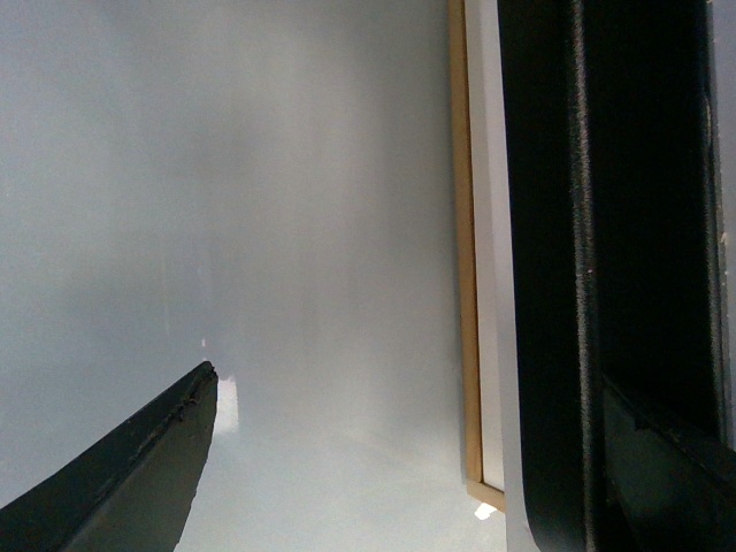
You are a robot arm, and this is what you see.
Is the surface at <357, 426> set back farther from the camera than the surface at <181, 268>?

Yes.

Which sits in front relative to the camera, the surface at <554, 362> or the surface at <468, 414>?

The surface at <554, 362>.

How far off is the surface at <181, 268> from the surface at <554, 362>? Give it in centimeters.

15.5cm.

